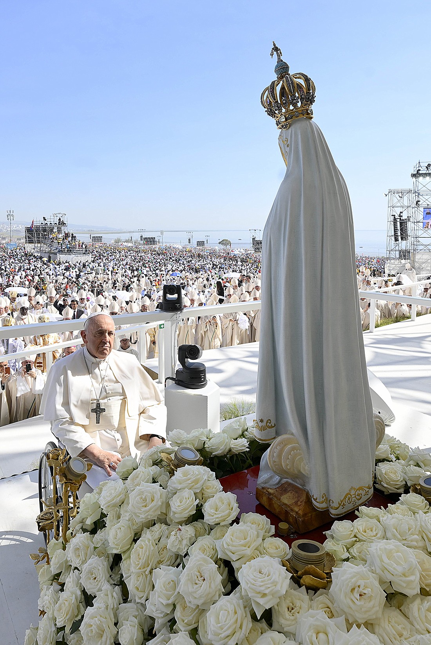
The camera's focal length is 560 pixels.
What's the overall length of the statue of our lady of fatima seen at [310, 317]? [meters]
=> Best guess, 1.389 meters.
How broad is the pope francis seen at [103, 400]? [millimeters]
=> That'd be about 543 millimeters.
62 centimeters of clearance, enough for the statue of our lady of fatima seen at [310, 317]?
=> Yes.
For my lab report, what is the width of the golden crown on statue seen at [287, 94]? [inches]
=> Around 6.8 inches, I'd say.
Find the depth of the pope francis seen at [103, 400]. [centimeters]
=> It's 263.5 centimeters away.
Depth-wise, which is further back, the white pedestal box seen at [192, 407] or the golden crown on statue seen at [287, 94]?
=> The white pedestal box, I'd say.
